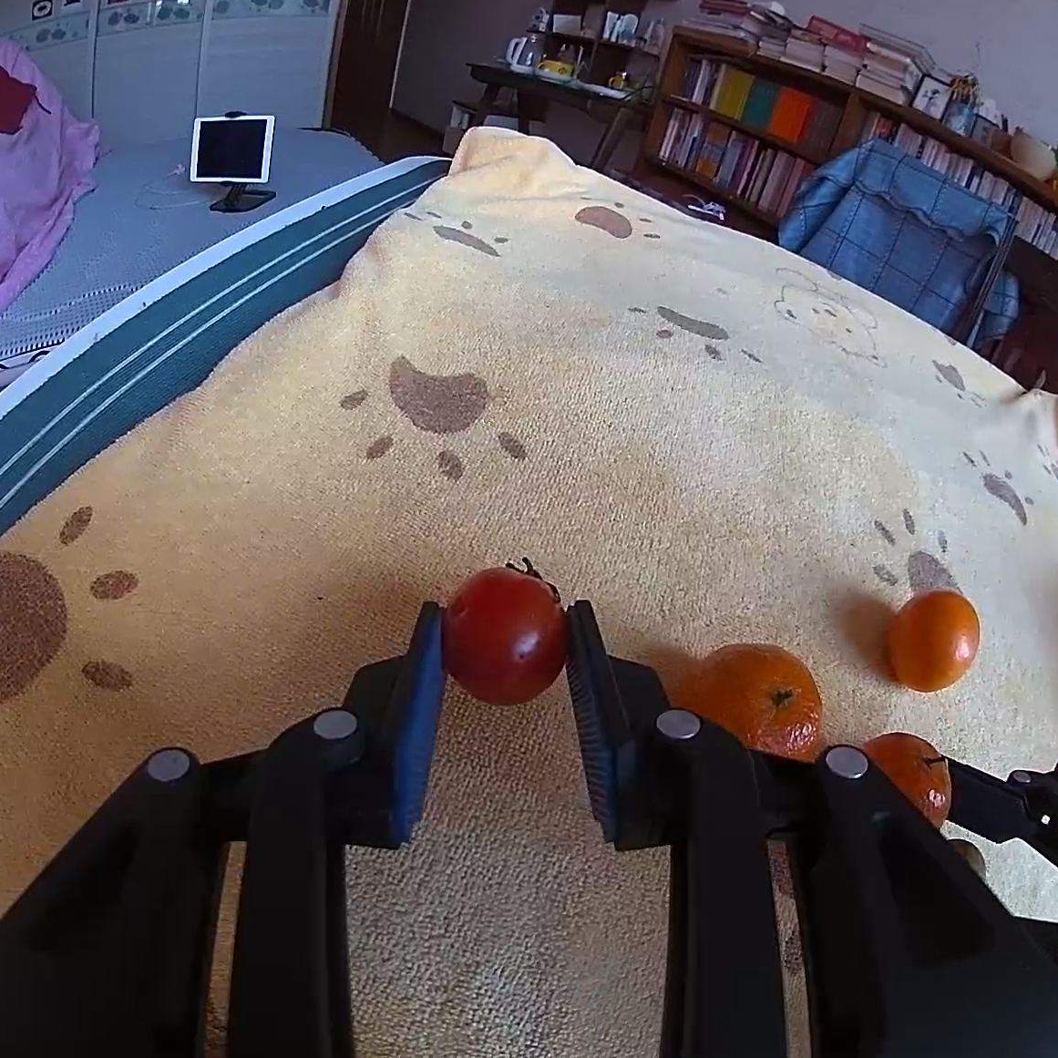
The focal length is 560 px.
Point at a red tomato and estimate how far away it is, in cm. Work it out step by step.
Pixel: (508, 646)
Opposite edges: (443, 636), (567, 636)
Span in pixels = 567 - 443 = 124 px
Real span ≈ 2.6 cm
Distance from the camera = focal length × real span / span in pixels = 560 × 2.6 / 124 = 11.7 cm
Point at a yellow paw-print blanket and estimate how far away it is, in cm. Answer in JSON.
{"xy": [603, 385], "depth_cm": 23.3}
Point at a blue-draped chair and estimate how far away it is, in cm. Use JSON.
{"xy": [899, 239], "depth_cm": 101.6}
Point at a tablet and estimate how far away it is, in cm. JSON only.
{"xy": [231, 150], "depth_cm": 105.6}
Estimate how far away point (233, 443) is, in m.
0.167
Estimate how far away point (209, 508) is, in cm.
15.1
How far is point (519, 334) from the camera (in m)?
0.247
